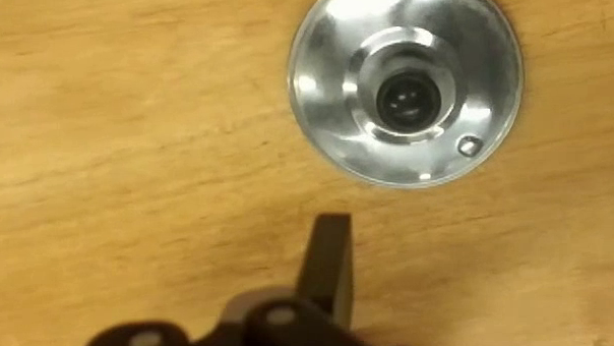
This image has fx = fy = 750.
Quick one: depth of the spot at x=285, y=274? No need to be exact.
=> Close to 36 centimetres.
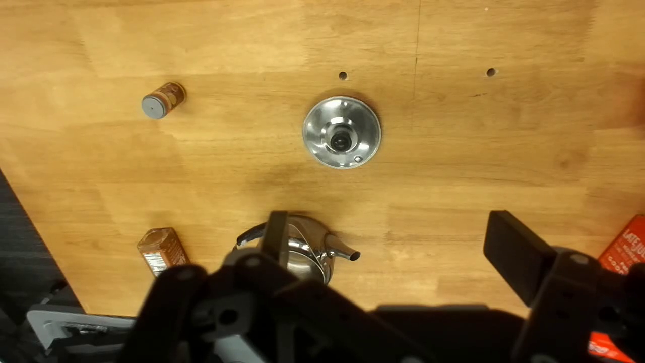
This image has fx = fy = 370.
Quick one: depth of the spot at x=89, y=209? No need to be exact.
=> Close to 58 centimetres.
